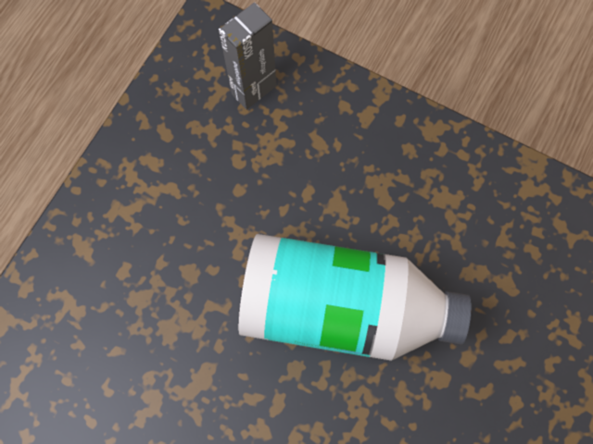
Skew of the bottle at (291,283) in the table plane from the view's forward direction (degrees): 80 degrees
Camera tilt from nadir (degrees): 16 degrees
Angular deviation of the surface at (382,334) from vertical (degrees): 49 degrees
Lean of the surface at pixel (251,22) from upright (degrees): 90 degrees
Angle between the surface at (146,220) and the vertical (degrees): 90 degrees
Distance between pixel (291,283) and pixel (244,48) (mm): 143 millimetres
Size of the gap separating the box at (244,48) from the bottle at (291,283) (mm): 100 millimetres
